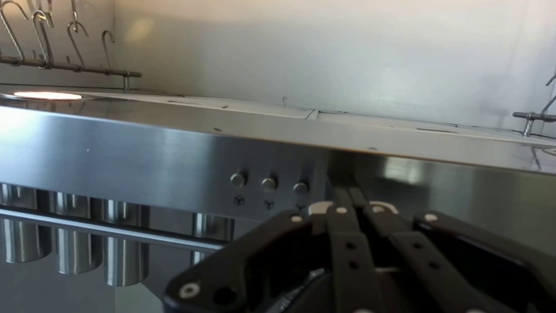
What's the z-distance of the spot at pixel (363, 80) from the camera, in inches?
26 inches

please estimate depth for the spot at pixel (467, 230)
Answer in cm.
11 centimetres

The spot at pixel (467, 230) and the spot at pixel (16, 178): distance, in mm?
264 millimetres

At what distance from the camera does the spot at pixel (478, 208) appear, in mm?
179 millimetres

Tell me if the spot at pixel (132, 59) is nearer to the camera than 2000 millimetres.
Yes

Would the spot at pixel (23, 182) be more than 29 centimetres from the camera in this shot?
No

